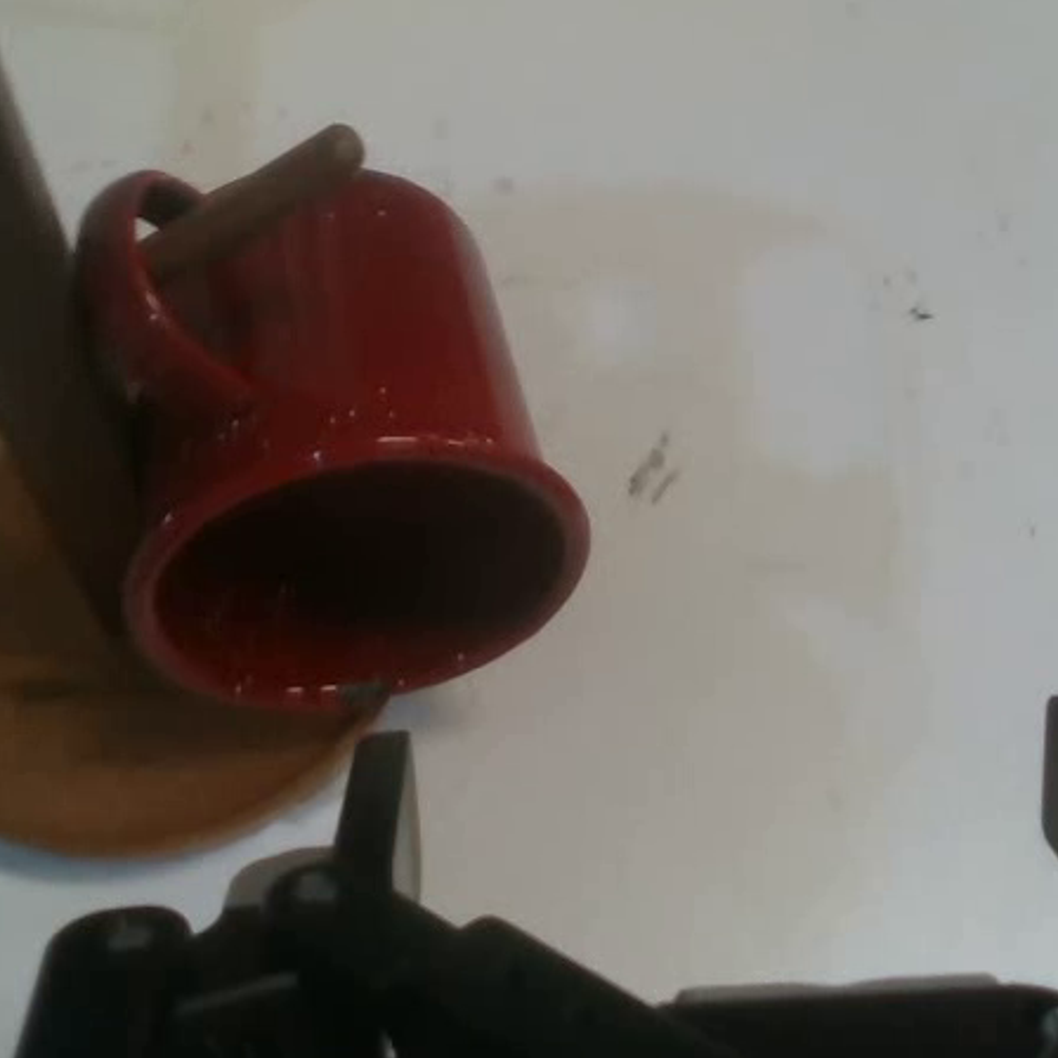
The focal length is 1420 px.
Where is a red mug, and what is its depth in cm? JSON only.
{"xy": [360, 530], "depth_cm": 36.3}
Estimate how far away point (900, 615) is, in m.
0.401
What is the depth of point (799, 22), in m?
0.510
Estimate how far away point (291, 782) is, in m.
0.364
